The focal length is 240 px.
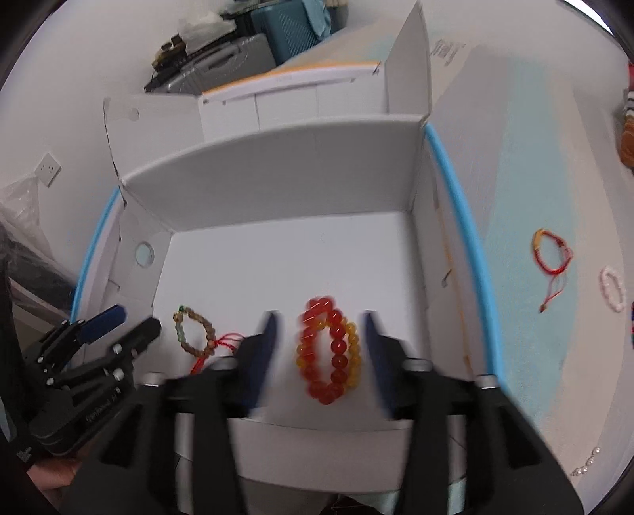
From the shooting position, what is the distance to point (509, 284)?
0.654 ft

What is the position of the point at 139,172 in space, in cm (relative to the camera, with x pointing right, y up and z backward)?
(-20.6, 9.5, -20.3)

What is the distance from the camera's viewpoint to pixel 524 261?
20.5 cm

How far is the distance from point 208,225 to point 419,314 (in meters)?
0.271

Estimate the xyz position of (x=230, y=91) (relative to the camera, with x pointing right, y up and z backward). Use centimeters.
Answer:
(-17.0, 30.1, -34.3)

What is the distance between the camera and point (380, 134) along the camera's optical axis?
176 mm

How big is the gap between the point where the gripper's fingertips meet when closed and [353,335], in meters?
0.086

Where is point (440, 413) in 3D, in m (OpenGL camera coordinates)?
(0.033, -0.044, -0.053)

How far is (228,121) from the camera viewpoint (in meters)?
0.371

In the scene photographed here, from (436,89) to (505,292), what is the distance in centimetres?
48.8

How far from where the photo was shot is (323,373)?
19.8 cm

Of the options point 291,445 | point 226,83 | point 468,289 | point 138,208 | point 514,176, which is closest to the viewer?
point 468,289

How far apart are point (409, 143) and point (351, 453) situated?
27.2 cm

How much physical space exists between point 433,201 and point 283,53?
94.3cm

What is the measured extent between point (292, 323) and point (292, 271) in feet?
0.179

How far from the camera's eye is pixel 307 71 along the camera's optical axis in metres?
0.321

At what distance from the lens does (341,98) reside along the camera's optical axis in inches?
13.45

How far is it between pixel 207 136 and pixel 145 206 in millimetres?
215

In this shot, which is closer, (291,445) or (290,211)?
(291,445)

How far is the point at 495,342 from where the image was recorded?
0.086 meters

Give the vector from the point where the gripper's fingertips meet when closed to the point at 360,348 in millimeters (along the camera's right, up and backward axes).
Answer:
(31, -43, -74)

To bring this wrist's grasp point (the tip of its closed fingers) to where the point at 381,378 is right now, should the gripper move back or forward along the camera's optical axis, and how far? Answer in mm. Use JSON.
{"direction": "back", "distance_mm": 45}

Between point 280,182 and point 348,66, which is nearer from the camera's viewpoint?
point 280,182

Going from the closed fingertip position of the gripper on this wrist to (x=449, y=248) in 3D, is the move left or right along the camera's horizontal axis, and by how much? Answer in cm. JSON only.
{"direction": "right", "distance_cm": 7.9}

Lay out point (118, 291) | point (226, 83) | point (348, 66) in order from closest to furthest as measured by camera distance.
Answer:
point (118, 291) < point (348, 66) < point (226, 83)

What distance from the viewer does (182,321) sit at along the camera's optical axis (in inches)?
9.58

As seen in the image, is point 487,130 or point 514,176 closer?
point 514,176
